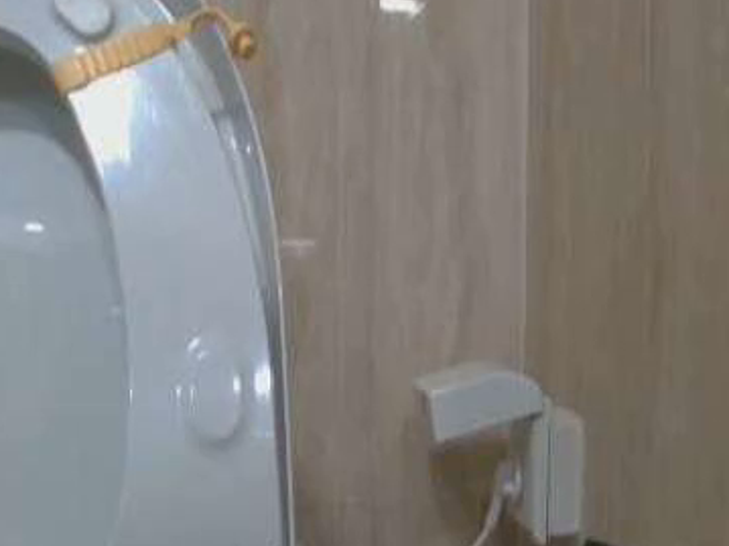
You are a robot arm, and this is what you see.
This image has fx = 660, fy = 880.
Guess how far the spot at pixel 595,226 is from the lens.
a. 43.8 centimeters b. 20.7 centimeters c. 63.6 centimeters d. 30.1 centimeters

c

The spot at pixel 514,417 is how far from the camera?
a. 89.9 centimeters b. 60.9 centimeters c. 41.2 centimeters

b

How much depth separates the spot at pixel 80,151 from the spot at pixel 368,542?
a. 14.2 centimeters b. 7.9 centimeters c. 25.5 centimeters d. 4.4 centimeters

c

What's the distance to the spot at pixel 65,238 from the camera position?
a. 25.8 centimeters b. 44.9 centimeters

b

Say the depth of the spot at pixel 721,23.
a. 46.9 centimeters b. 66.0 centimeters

a

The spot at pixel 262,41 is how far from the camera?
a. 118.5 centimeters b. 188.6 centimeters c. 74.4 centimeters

c

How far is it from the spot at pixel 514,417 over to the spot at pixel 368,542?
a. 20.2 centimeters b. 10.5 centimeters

a

